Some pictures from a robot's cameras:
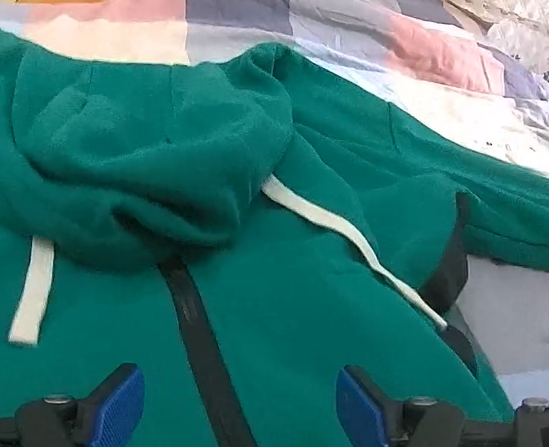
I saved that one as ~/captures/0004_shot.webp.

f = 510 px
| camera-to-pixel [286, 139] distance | 13.6 inches |
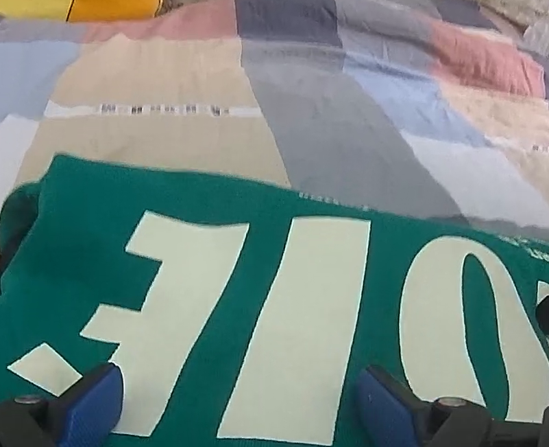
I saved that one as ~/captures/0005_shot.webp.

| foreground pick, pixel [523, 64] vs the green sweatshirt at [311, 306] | The green sweatshirt at [311, 306] |
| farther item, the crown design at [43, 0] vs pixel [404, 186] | The crown design at [43, 0] |
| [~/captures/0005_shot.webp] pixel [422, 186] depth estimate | 19.5 inches |
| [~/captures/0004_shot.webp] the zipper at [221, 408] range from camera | 7.9 inches |
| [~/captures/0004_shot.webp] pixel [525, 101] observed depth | 33.7 inches |
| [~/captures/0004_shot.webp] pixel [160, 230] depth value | 10.5 inches |
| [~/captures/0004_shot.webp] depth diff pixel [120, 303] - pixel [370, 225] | -2.9 inches |
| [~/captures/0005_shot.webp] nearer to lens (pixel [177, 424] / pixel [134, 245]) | Pixel [177, 424] |
